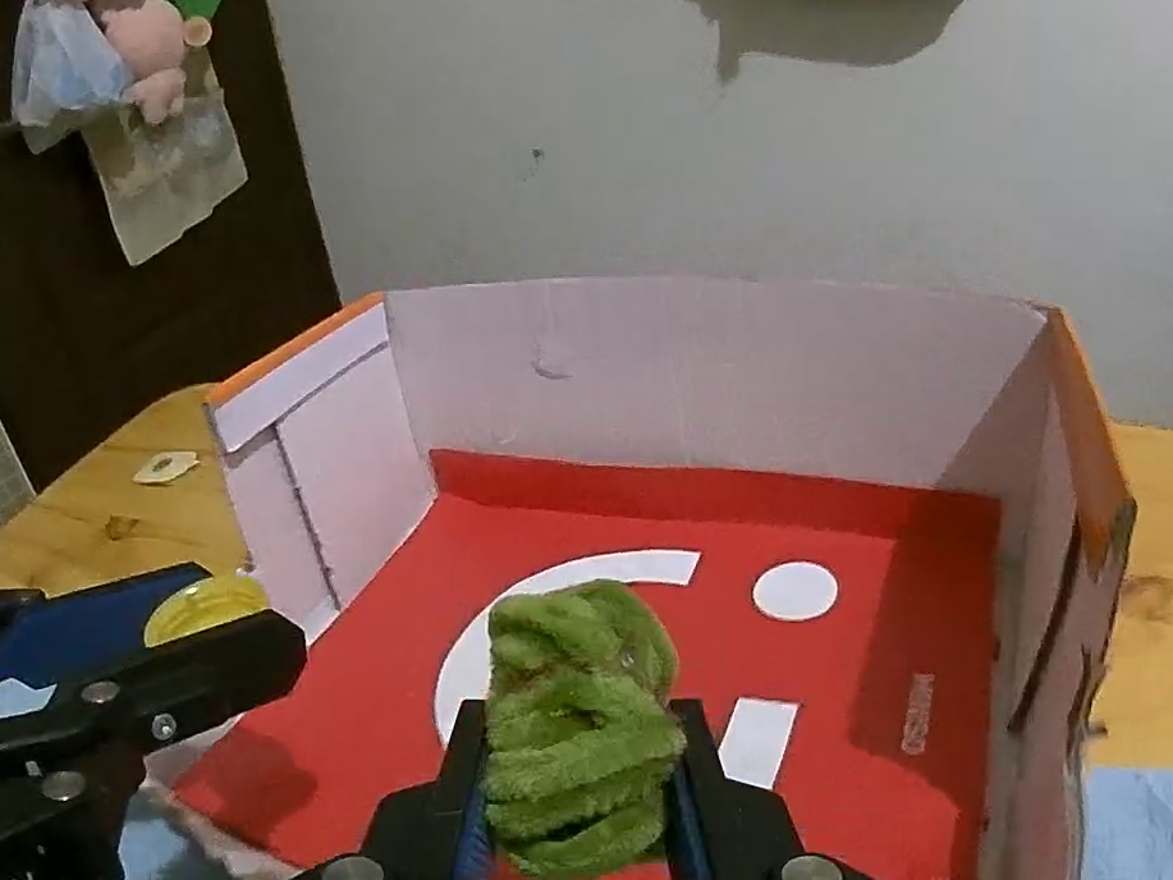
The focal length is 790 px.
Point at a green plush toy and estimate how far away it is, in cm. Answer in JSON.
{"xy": [583, 737], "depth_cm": 10.0}
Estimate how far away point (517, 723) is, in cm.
10.5
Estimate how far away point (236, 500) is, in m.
0.276
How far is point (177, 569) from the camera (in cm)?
16.9
